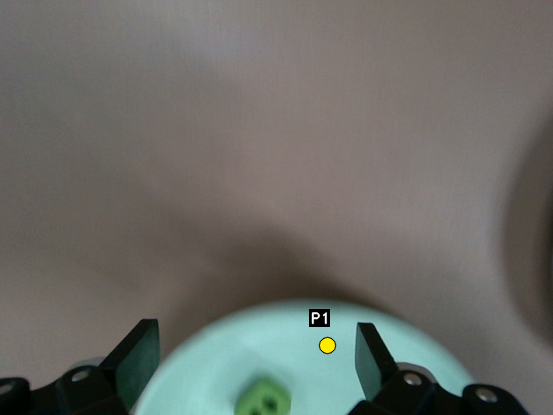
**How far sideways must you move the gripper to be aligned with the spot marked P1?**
About 3.7 centimetres right.

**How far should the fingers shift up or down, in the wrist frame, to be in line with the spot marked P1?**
A correction of 1.2 centimetres down.

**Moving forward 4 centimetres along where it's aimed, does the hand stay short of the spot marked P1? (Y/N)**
N.

